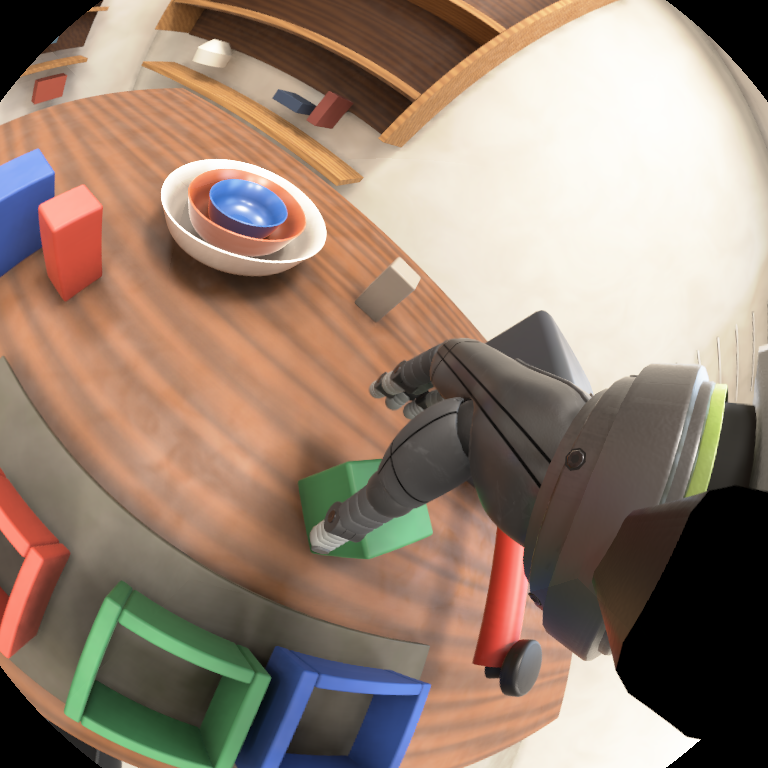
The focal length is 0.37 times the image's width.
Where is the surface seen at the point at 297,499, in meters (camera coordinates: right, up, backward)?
(-0.067, -0.089, -0.203)

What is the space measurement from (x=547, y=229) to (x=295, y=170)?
1261 mm

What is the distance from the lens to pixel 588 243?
3.548 feet

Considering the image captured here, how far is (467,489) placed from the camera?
0.345 m

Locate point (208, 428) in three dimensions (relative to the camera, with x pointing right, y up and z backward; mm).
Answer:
(-128, -32, -180)

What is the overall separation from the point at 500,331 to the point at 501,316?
10.2 centimetres

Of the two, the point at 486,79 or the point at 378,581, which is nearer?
the point at 378,581

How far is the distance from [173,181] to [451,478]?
1.113ft

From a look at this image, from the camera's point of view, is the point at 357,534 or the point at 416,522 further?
the point at 416,522

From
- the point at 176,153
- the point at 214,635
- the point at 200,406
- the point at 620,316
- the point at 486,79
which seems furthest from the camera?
the point at 620,316

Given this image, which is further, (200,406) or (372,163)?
(372,163)

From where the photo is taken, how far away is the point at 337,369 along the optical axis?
0.290 metres

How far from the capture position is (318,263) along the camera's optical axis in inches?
13.56

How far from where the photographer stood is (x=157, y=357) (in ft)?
0.559

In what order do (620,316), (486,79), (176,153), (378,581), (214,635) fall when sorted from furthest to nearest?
(620,316), (486,79), (176,153), (378,581), (214,635)

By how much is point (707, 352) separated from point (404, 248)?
222.7cm

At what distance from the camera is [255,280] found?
0.870 feet

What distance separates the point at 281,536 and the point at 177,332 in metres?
0.180

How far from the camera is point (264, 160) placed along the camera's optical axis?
0.376 metres

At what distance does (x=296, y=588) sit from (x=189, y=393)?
165 millimetres

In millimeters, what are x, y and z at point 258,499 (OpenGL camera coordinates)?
(-91, -84, -183)

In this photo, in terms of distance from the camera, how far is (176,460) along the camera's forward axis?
0.508 feet

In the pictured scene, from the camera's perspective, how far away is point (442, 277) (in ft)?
4.896
